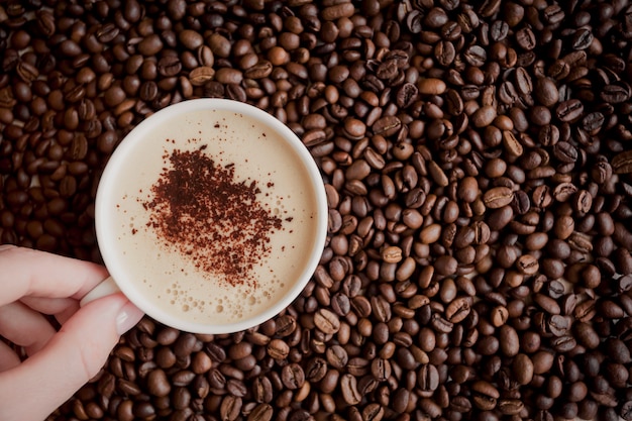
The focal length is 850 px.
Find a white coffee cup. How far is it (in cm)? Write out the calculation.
Pixel: (162, 250)
Endpoints: (81, 303), (297, 137)
Apparent span = √((297 - 81)² + (303 - 137)²) = 272 px
True span ≈ 10.4 cm
Depth = focal length · true span / apparent span = 850 · 10.4 / 272 = 32.5 cm
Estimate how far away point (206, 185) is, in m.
0.324
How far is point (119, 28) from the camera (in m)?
0.374
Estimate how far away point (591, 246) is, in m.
0.368
